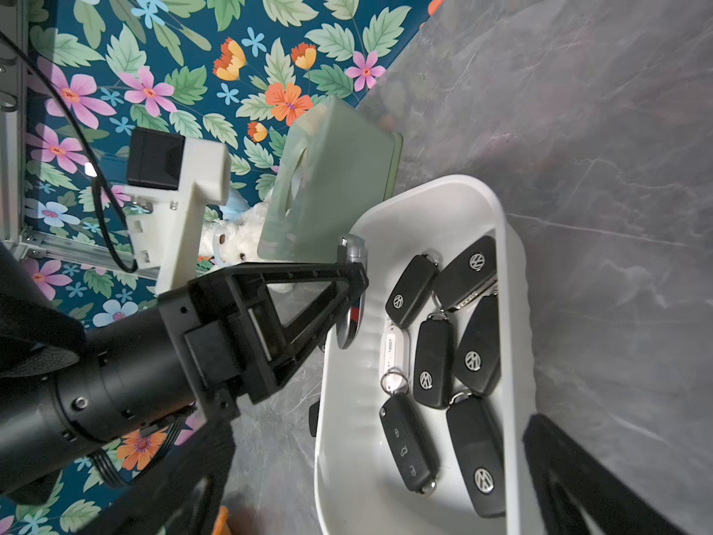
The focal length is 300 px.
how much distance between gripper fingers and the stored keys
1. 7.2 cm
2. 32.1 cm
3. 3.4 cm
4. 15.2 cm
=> 4
